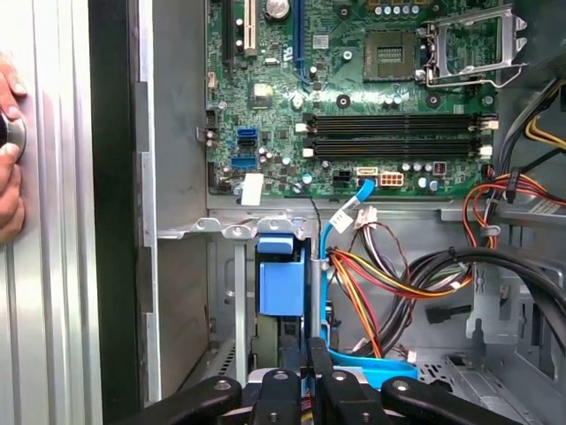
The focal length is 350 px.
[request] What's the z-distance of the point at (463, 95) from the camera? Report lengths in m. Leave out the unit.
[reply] 0.29
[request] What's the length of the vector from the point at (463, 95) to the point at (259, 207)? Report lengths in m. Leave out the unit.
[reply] 0.20
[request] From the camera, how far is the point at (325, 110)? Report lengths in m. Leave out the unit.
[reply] 0.30
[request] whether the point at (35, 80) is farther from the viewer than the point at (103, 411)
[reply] yes
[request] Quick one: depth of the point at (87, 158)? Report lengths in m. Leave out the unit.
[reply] 0.34
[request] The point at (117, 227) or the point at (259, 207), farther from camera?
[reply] point at (259, 207)
